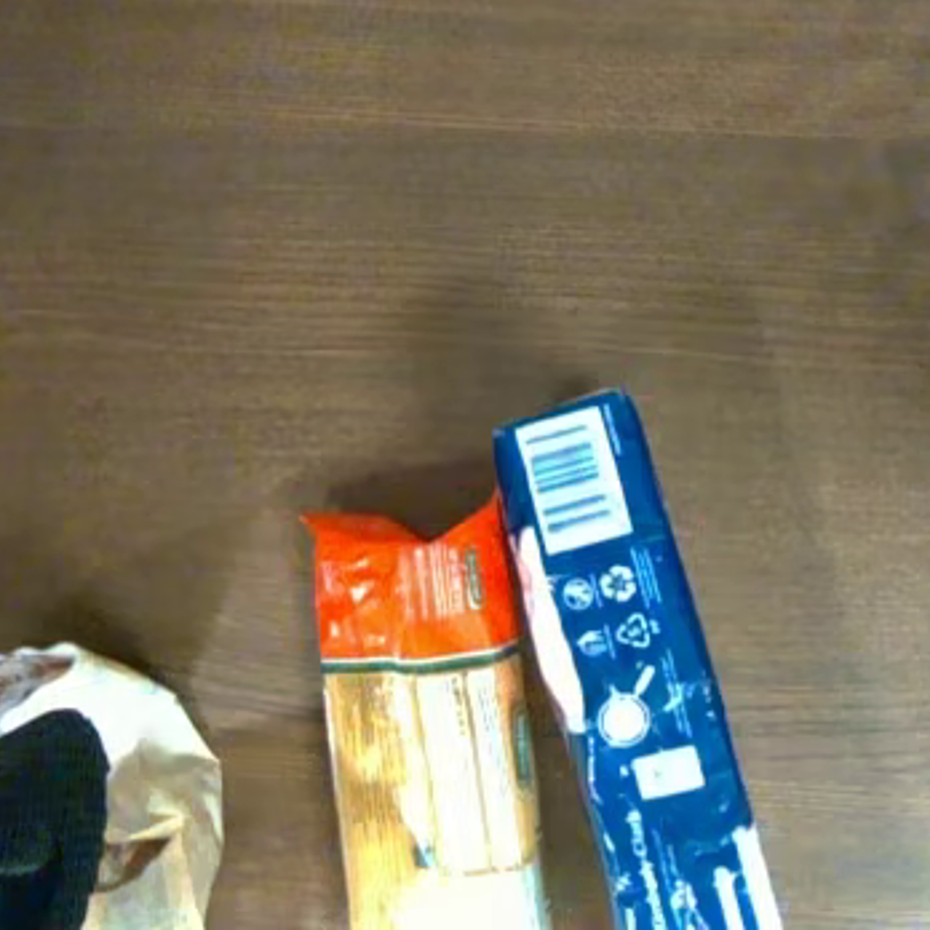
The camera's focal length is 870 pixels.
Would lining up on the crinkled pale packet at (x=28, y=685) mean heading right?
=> no
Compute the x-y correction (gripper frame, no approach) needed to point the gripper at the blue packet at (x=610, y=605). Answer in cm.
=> 1.1 centimetres to the right / 10.7 centimetres down
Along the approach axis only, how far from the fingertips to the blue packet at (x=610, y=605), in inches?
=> 6.8 inches
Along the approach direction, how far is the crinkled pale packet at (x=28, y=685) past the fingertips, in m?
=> 0.185 metres
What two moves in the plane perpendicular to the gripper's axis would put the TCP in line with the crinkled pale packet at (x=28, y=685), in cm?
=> 21.1 centimetres to the left / 15.4 centimetres down
